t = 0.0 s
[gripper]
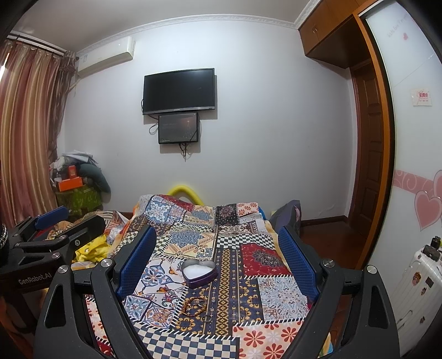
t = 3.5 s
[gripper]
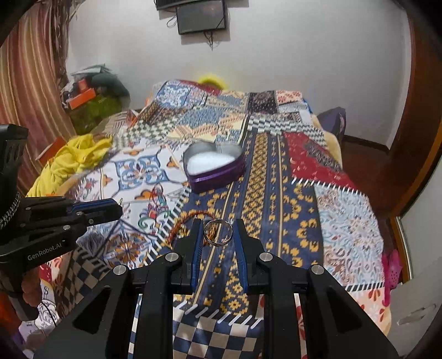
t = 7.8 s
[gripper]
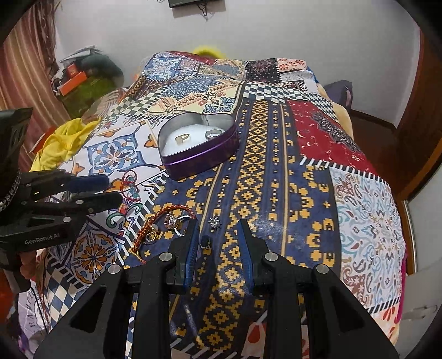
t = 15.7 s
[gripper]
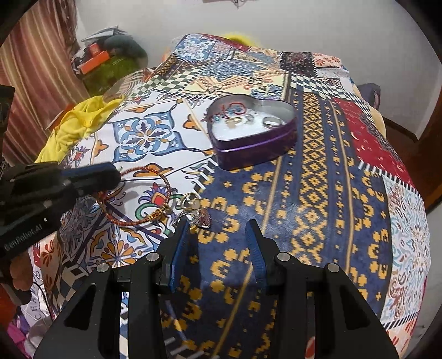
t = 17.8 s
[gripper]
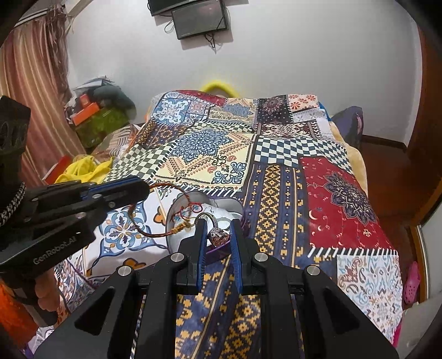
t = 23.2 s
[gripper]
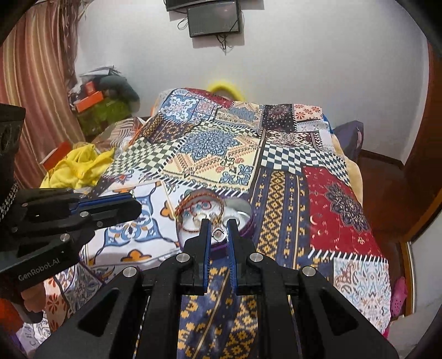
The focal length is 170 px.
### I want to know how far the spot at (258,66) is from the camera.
107 cm

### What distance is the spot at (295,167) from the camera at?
31 cm

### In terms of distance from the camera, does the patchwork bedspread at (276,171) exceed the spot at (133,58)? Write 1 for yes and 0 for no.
0

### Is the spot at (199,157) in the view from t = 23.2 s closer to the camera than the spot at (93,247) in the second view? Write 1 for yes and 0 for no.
0

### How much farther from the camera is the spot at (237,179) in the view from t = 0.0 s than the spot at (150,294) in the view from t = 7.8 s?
166 cm

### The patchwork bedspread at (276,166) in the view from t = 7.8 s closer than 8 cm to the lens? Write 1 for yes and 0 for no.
0

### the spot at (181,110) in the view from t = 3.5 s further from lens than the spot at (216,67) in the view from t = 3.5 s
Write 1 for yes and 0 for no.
0

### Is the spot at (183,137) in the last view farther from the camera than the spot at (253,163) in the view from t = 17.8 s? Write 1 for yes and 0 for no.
1

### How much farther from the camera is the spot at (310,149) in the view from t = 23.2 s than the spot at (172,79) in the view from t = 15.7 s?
9 cm

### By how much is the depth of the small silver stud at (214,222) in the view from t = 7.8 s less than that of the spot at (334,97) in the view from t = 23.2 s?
86 cm

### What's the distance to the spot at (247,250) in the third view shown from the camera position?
8 cm

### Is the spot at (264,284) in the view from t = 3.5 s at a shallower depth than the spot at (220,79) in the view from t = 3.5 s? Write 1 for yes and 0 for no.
1

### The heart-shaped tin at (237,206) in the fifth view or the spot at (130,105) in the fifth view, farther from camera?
the spot at (130,105) in the fifth view

